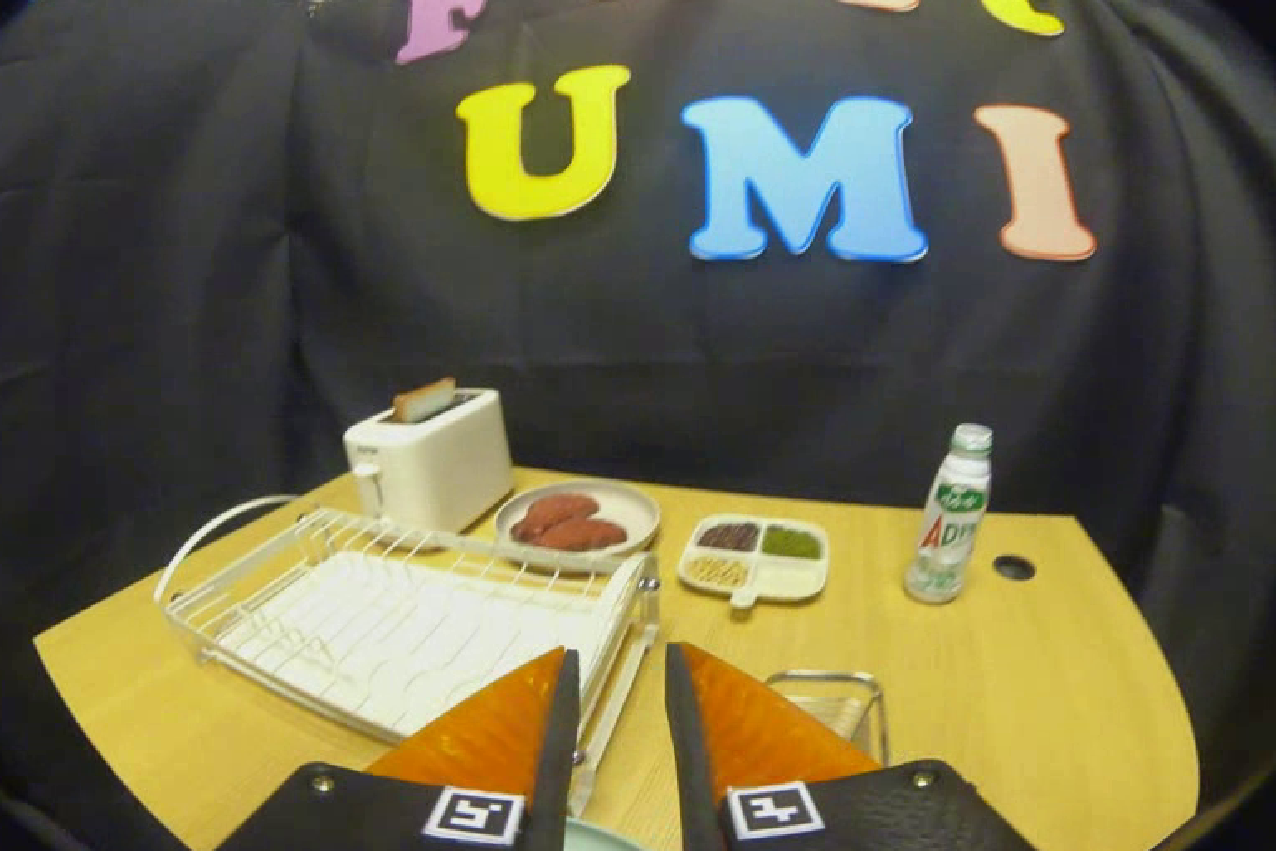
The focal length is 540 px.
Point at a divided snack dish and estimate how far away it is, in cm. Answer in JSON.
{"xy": [755, 554], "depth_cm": 56.0}
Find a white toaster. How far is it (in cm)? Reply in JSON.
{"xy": [430, 458], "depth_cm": 57.9}
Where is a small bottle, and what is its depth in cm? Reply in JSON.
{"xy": [948, 513], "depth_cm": 43.0}
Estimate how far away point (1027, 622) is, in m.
0.400
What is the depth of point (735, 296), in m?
0.743
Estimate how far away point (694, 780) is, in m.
0.078
